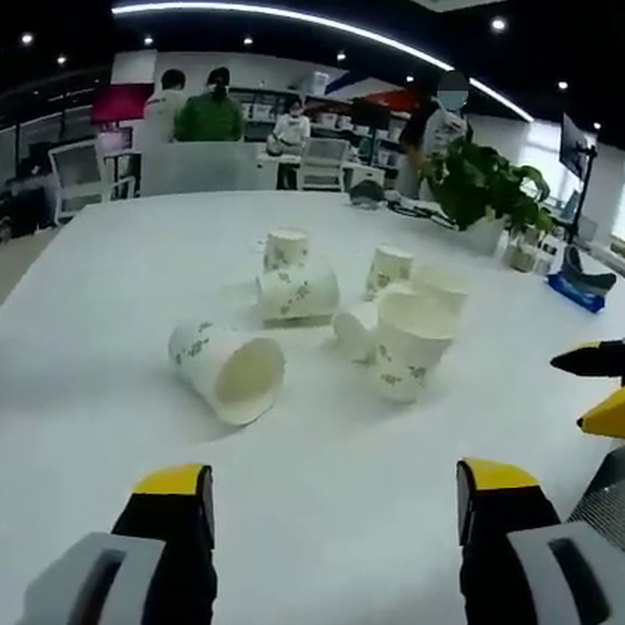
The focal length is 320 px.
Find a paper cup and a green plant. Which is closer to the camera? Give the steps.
Paper cup: pixel (297, 291), depth ≈ 34.5 cm
Green plant: pixel (476, 185), depth ≈ 66.8 cm
Comparison: 34.5 < 66.8
Answer: paper cup
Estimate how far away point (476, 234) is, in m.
0.795
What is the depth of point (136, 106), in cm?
182.3
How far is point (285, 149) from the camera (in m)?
3.361
